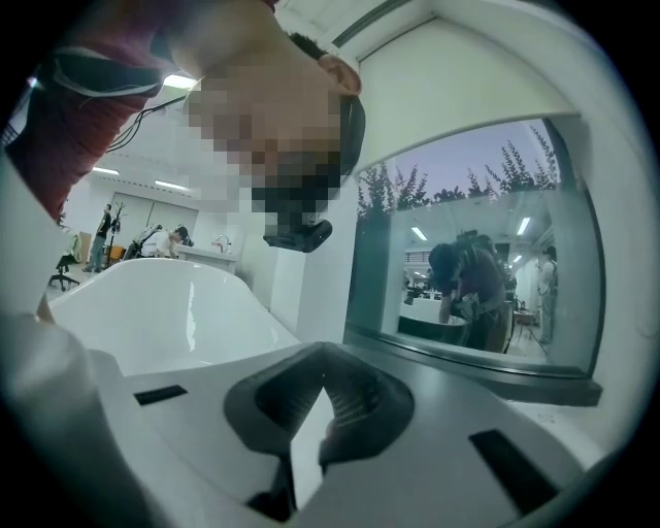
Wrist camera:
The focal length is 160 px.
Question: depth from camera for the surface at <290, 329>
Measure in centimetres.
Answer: It's roughly 42.3 cm from the lens.

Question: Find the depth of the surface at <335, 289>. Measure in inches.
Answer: 19.8 in or so.

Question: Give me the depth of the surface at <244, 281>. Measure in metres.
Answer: Somewhere near 1.410 m.

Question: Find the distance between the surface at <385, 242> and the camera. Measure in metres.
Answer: I'd say 0.744 m.

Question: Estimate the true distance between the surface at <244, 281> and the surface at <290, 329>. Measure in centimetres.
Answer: Roughly 121.7 cm.

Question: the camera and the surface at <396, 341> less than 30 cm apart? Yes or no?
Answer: No.

